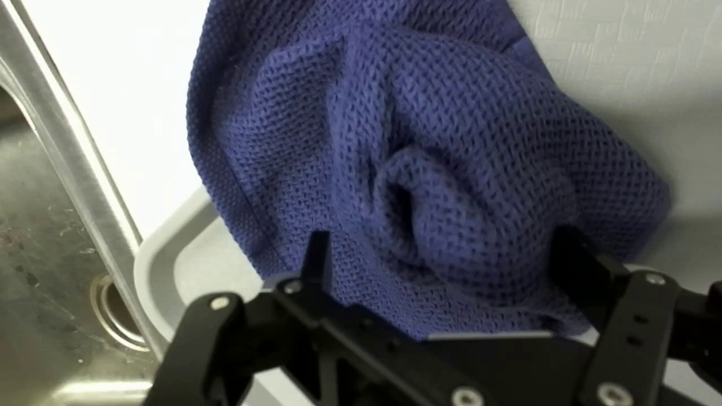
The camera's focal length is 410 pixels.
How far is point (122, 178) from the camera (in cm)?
27.4
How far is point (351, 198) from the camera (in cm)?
17.0
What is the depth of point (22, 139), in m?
0.450
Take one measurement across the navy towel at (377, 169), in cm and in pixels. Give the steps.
Physical span ≈ 21.2 cm
Edge pixels: (197, 169), (650, 169)
Apparent span = 650 - 197 = 453 px
